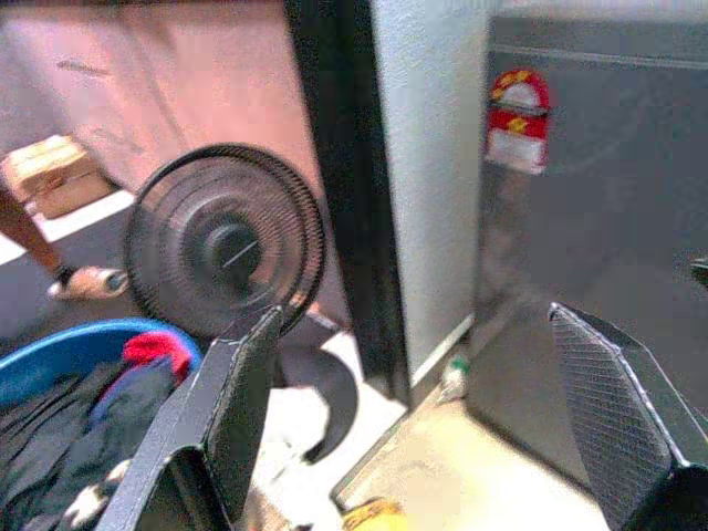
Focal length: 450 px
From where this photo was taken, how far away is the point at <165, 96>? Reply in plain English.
In camera coordinates, the point at <165, 96> has a depth of 105.3 cm.
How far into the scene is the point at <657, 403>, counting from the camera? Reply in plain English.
From where the picture was taken, the point at <657, 403> is about 7.2 cm away.
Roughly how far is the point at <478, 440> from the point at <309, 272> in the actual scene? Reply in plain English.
The Euclidean distance from the point at <478, 440> to the point at <309, 272> measures 53.0 cm.
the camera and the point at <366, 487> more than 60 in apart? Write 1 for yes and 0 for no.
0
